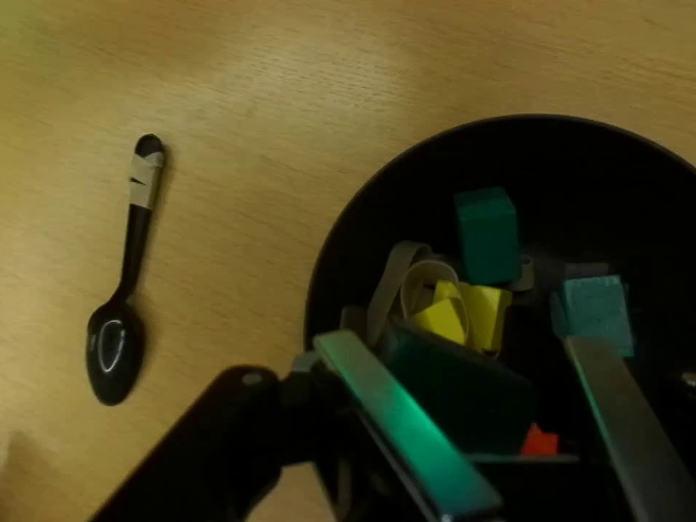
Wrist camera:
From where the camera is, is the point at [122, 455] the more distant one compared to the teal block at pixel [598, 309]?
yep
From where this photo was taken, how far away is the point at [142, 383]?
29.5 cm
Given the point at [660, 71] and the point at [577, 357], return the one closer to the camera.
the point at [577, 357]
